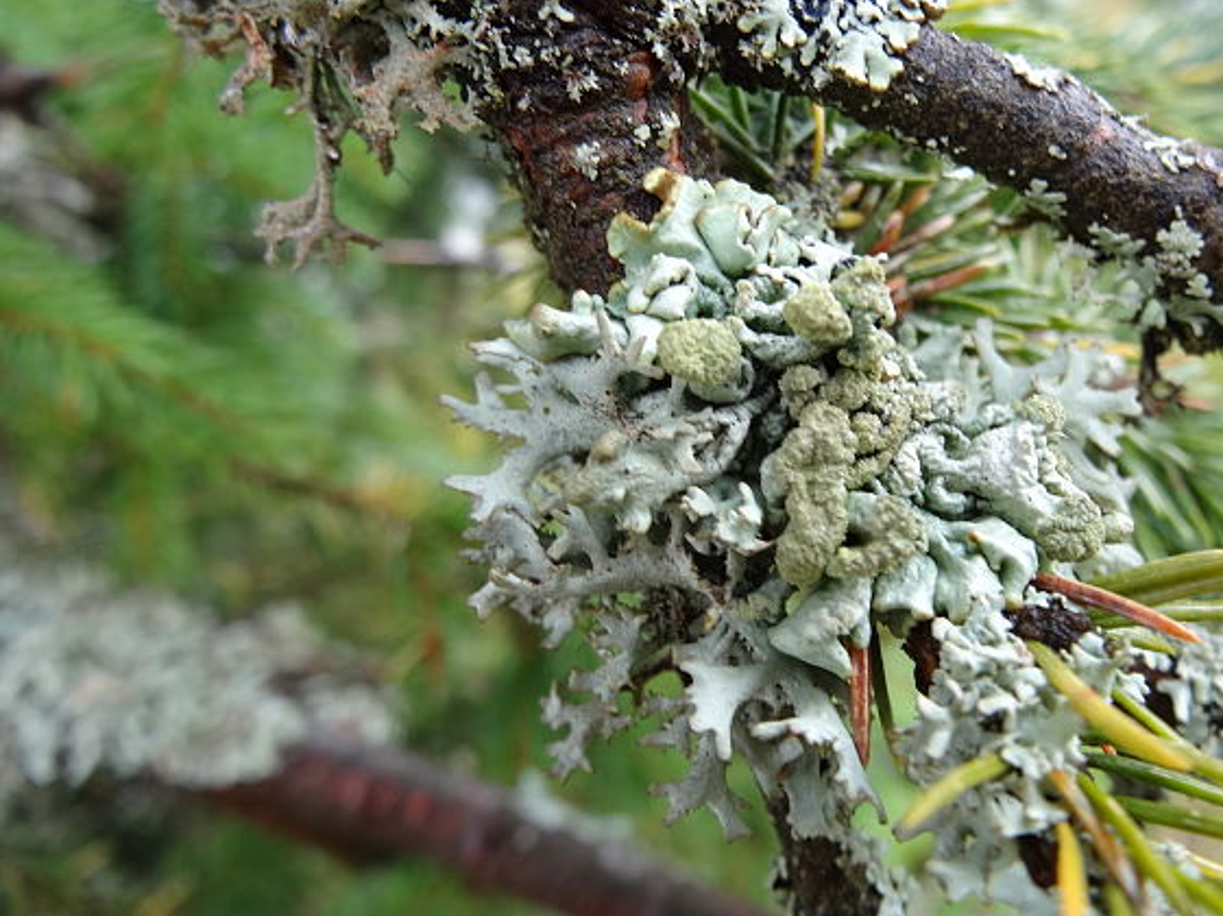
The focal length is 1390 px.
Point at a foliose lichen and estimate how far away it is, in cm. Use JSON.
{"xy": [790, 504], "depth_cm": 9.5}
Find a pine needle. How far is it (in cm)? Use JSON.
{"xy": [1202, 792], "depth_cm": 9.1}
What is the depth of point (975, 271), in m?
0.12
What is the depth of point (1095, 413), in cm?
10.9
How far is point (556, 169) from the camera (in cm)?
10.2
